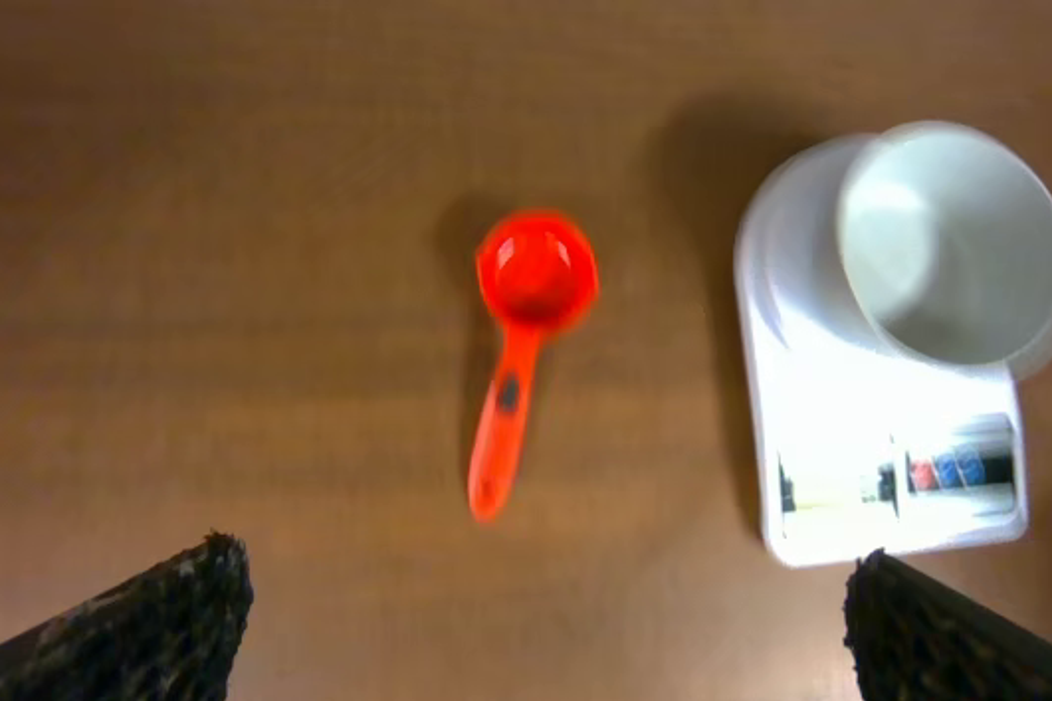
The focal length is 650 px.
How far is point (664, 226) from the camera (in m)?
0.365
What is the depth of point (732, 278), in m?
0.365
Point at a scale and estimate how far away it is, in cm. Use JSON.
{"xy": [890, 444], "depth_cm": 34.0}
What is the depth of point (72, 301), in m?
0.308
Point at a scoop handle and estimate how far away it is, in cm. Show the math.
Pixel: (504, 416)
Endpoints: (482, 522), (520, 329)
Apparent size = sqrt((520 - 482)**2 + (522 - 329)**2) = 197 px
Physical size ~ 9.7 cm
Distance = focal length * physical size / apparent size = 650 * 9.7 / 197 = 32.0 cm
